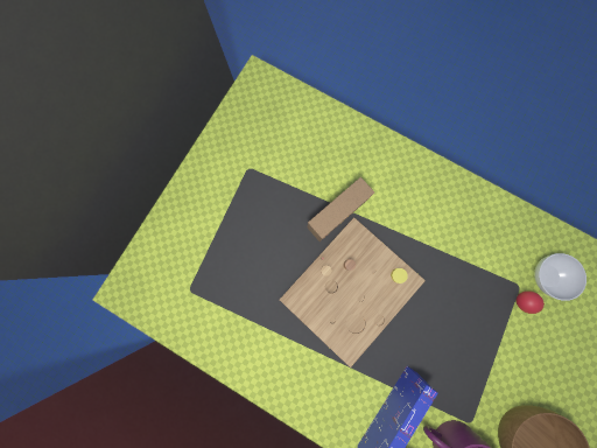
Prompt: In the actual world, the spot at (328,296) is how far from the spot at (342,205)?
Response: about 7 inches

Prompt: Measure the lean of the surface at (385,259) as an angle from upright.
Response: about 90°

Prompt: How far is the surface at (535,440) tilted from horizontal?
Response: about 0°

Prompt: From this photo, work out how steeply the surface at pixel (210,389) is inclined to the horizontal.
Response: about 90°

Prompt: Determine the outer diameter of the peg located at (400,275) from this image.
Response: about 1 inch

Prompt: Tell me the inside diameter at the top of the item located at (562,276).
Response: about 3 inches

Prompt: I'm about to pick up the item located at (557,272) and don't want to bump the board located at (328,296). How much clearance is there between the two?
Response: about 8 inches

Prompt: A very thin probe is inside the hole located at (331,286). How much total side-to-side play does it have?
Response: about 1 inch

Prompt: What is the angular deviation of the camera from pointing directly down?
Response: about 7°

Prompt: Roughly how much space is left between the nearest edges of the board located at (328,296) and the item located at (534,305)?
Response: about 6 inches

